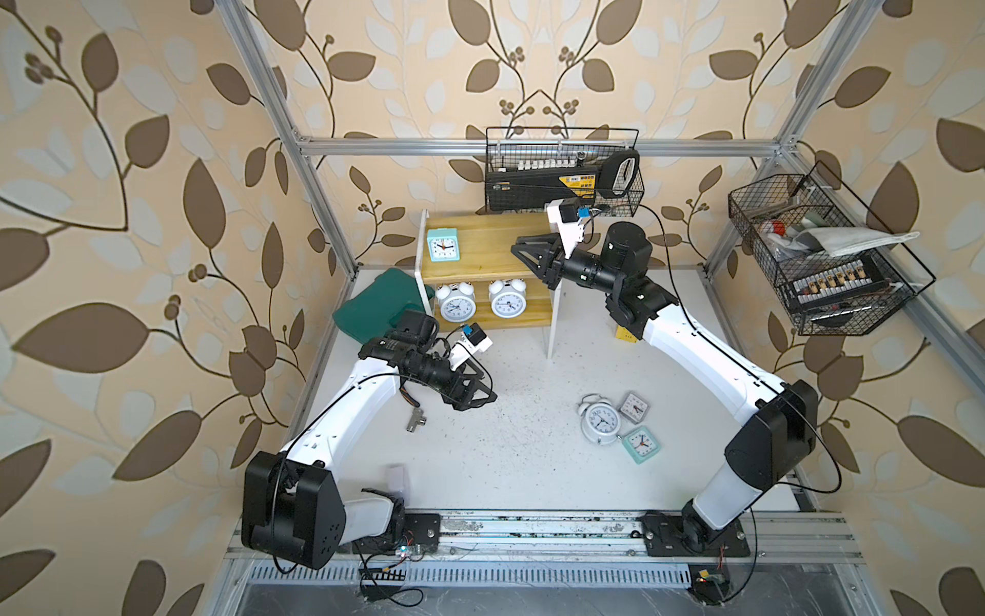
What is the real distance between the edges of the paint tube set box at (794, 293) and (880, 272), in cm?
12.3
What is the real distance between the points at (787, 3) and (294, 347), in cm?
130.9
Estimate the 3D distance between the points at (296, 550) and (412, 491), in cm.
42.9
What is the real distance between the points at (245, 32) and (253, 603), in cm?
108.7
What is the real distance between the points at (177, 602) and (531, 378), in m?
0.770
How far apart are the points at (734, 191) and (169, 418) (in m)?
1.177
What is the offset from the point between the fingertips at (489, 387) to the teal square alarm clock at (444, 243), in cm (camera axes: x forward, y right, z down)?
-1.3, -9.0, -29.1
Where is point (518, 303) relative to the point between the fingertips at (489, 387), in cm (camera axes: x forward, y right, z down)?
10.2, 6.3, -17.1
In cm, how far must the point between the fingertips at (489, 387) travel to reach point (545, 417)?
21.8
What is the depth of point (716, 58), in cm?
79.9
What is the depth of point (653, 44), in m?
0.778
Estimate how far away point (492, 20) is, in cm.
75.3
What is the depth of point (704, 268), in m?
1.251
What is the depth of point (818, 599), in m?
0.691
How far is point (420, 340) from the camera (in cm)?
65.5
